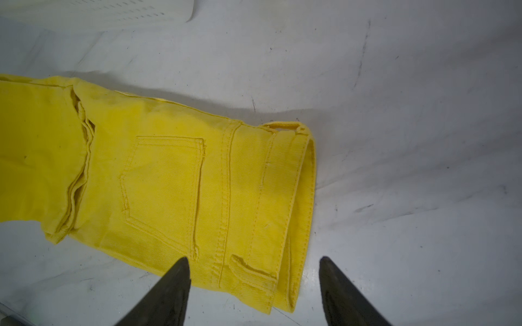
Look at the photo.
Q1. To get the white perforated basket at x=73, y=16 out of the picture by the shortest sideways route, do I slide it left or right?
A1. left

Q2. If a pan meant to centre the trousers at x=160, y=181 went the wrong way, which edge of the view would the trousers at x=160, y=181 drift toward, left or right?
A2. left

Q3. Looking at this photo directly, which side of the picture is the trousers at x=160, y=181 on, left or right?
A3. left

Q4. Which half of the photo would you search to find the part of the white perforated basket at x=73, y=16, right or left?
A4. left

